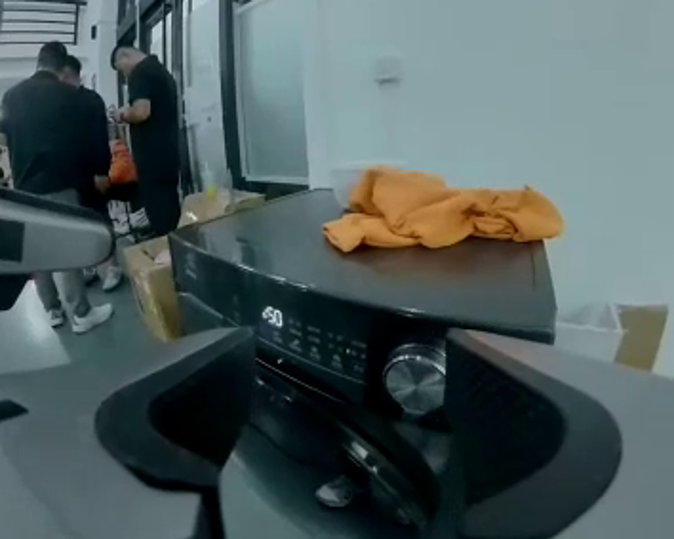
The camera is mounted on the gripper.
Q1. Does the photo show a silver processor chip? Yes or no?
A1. no

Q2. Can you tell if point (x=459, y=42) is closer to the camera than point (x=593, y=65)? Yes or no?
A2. no

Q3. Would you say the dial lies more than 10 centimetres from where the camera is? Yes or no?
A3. yes

